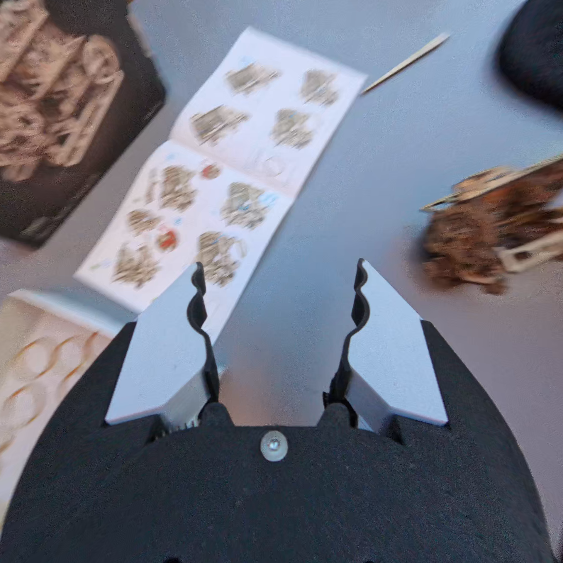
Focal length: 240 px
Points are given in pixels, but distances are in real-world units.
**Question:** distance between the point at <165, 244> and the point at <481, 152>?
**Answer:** approx 31 cm

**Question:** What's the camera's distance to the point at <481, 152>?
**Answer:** It's roughly 23 cm from the lens.

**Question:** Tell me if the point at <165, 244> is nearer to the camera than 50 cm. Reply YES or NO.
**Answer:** YES

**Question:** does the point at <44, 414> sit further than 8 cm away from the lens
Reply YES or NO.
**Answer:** YES

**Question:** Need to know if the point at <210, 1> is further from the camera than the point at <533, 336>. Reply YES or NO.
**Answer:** YES

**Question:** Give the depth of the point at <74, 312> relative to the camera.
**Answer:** It's about 18 cm away.

